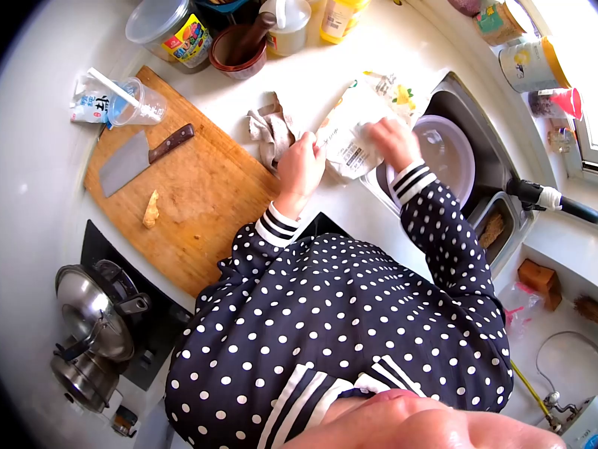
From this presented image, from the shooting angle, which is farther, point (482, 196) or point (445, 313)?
point (482, 196)

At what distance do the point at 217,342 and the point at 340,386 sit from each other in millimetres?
128

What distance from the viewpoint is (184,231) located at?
44.9cm

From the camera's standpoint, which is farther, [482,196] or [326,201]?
[482,196]

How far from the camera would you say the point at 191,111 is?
0.377 m

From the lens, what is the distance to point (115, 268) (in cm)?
48.8

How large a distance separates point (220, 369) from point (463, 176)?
32.07 inches

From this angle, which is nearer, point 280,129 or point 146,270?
point 280,129

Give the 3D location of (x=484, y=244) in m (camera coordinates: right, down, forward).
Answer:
(0.662, 0.068, 0.620)

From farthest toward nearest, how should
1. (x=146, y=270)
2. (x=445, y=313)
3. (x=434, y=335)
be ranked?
(x=146, y=270) → (x=445, y=313) → (x=434, y=335)

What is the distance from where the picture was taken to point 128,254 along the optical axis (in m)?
0.516

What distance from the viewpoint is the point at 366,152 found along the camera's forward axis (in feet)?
1.370

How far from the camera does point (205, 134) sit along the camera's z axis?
0.397m

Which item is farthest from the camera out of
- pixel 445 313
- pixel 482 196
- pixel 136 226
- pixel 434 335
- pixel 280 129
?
pixel 482 196

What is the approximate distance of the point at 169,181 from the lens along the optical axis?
1.368 ft

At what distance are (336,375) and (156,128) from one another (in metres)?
0.522

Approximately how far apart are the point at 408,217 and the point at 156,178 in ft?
1.674

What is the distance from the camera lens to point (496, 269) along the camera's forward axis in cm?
57.9

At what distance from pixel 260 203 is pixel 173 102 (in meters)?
0.285

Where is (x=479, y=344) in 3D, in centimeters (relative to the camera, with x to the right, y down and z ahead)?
(18.8, 12.7, 16.1)

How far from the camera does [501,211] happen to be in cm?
59.2

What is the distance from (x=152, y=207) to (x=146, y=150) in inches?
4.80

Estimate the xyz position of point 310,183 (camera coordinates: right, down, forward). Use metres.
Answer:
(0.018, -0.065, 0.358)
